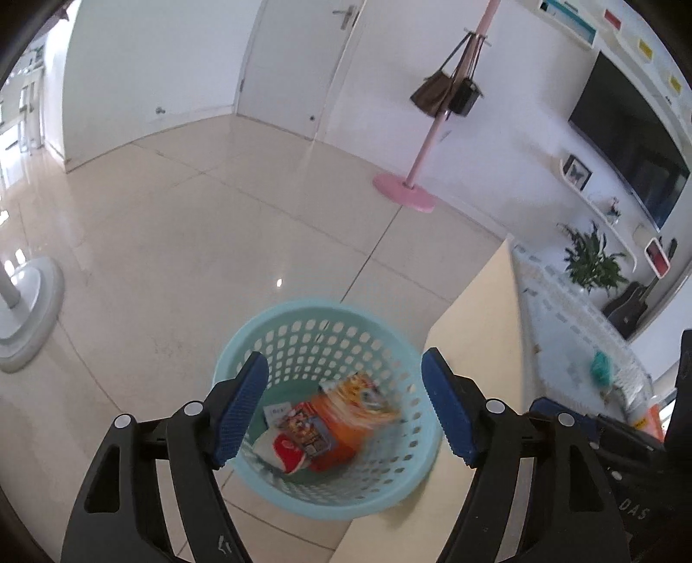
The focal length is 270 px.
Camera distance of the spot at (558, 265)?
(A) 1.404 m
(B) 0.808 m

(A)

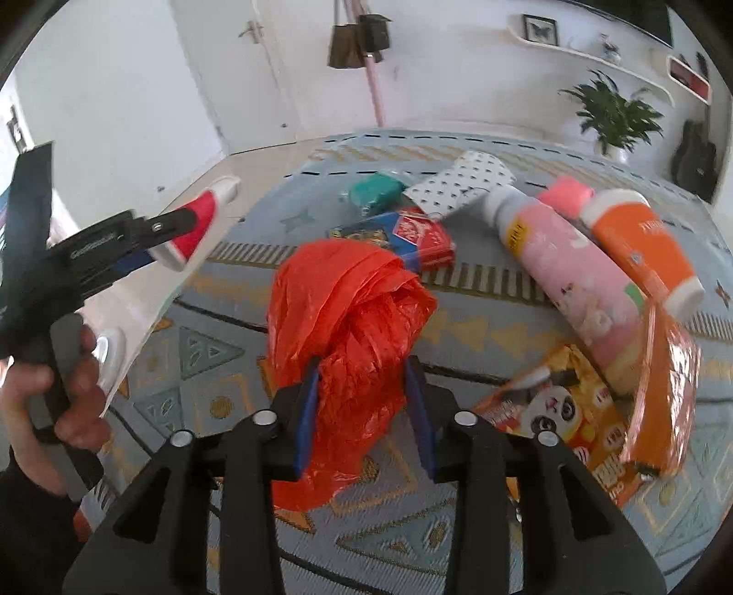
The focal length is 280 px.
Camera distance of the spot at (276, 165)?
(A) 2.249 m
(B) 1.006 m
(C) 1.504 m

(C)

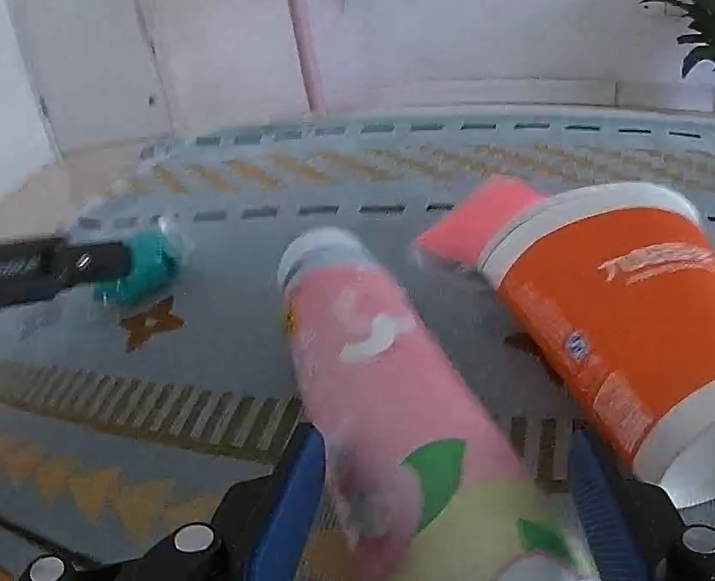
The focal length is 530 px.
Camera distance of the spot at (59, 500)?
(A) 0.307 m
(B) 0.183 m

(B)

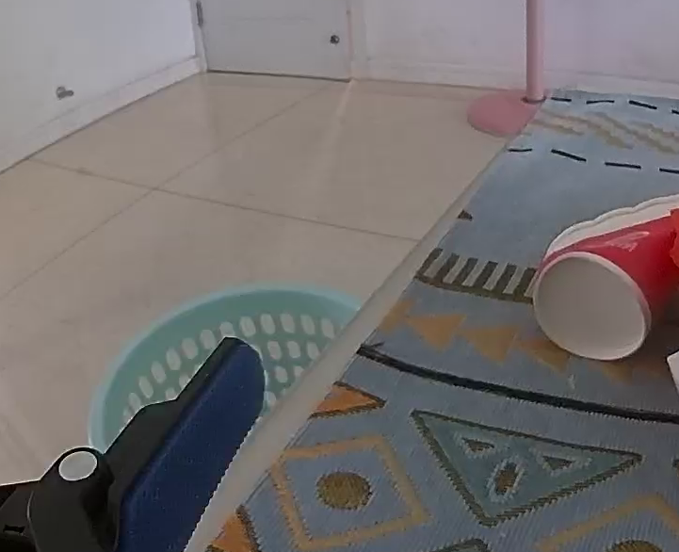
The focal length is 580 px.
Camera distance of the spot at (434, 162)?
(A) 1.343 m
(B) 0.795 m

(A)

